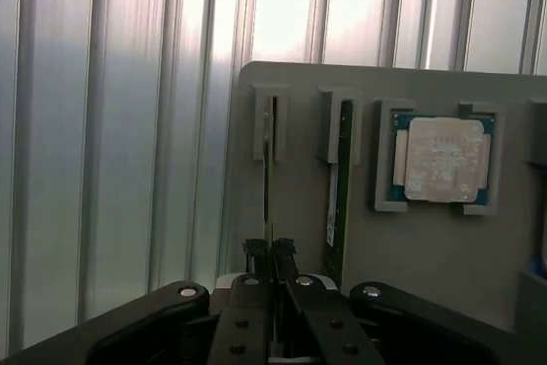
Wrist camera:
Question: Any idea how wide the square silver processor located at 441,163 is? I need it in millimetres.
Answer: 48 millimetres

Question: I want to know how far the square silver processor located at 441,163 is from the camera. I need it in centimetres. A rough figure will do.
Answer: 20 centimetres

